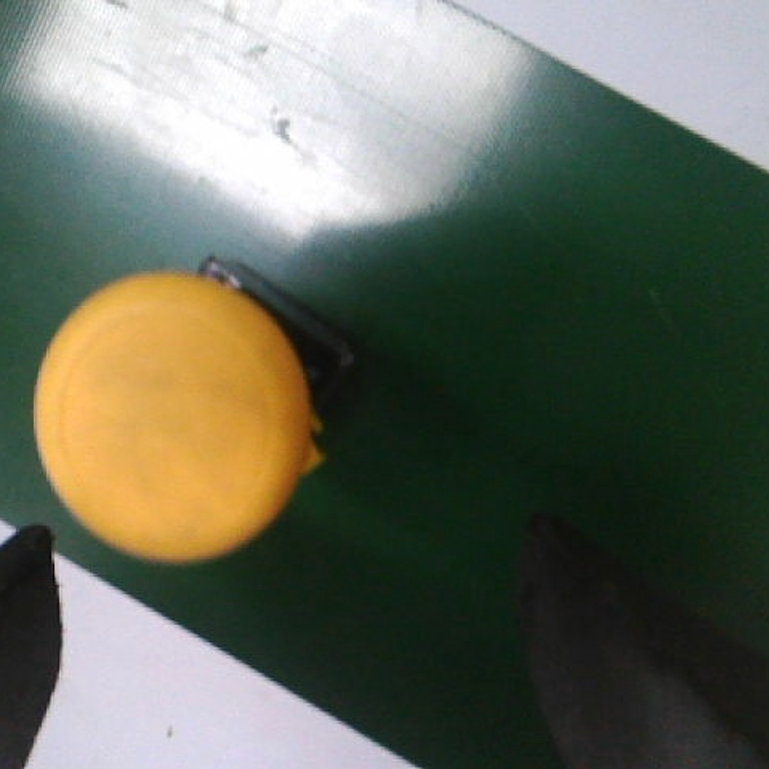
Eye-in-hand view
sideways move to the yellow button at (173, 409) = left by 1.8 centimeters
